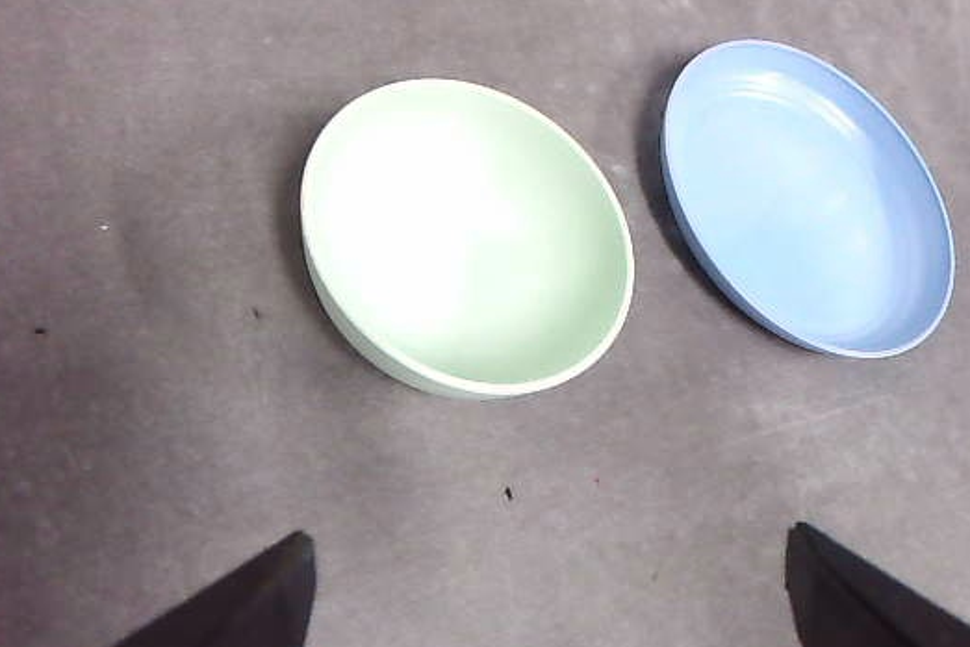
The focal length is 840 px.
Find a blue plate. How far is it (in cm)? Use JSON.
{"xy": [805, 199], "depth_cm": 49.7}
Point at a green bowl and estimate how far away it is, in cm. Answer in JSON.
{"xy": [472, 256], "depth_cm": 37.7}
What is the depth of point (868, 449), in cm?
45.0
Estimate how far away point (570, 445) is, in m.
0.372
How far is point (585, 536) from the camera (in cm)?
35.8
